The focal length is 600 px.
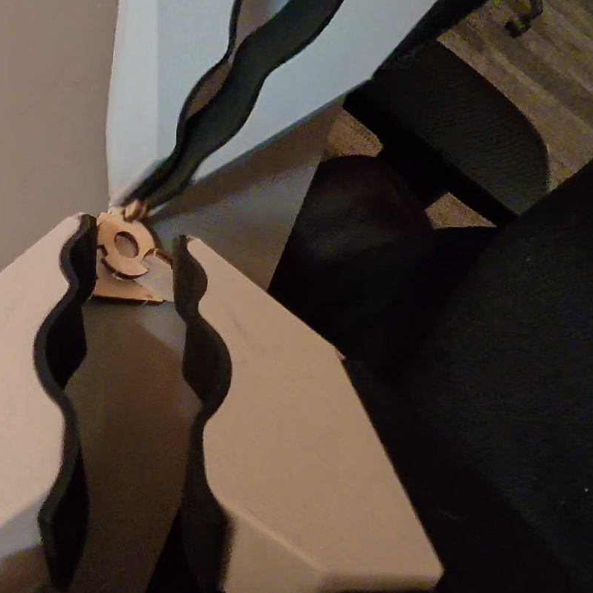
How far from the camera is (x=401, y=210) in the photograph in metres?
0.373

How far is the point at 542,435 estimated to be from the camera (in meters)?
0.161

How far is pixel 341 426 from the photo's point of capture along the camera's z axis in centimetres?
8.6

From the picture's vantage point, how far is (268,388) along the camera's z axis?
9.0cm
